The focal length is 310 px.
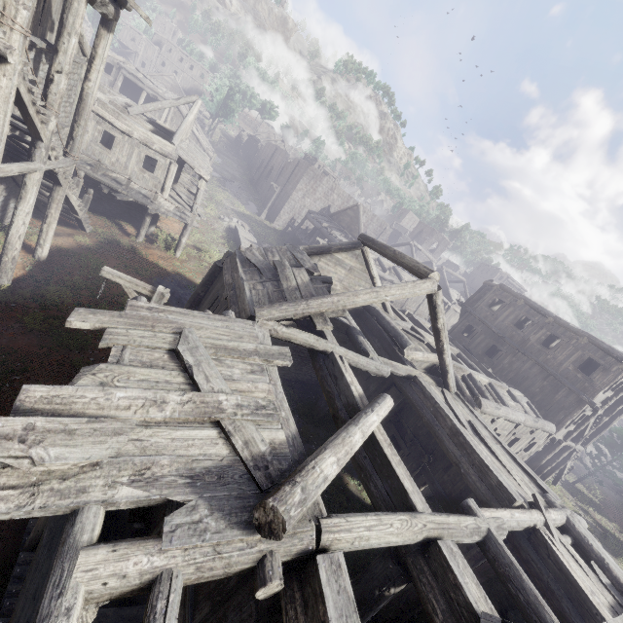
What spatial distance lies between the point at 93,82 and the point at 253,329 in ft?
35.3

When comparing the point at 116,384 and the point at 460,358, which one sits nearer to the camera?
the point at 116,384

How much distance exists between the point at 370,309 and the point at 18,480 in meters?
12.5

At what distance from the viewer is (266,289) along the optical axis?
8.94 metres

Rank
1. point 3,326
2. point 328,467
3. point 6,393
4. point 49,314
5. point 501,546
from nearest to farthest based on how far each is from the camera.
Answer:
point 328,467 < point 501,546 < point 6,393 < point 3,326 < point 49,314

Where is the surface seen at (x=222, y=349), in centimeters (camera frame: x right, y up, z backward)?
(-168, -72, -586)

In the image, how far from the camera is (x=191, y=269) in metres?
19.6

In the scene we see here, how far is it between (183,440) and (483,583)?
11.1 meters

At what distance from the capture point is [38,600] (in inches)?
167

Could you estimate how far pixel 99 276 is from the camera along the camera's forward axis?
46.2ft

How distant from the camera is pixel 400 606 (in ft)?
28.7

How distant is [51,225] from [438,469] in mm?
17850

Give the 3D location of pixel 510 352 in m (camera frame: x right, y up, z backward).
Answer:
(13.64, -2.83, -21.34)

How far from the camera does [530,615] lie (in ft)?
16.3

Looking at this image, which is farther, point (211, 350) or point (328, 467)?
point (211, 350)

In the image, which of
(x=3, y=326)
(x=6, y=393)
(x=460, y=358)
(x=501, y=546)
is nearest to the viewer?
(x=501, y=546)

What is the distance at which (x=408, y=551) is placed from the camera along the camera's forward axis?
5.09 m

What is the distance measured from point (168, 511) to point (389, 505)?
12.9 feet

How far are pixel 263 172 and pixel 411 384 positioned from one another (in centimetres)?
5457

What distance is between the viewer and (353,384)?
765 centimetres

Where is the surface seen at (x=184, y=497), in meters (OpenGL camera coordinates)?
(-1.44, -2.11, -3.52)

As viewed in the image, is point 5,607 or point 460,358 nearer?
point 5,607

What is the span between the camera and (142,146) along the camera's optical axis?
733 inches
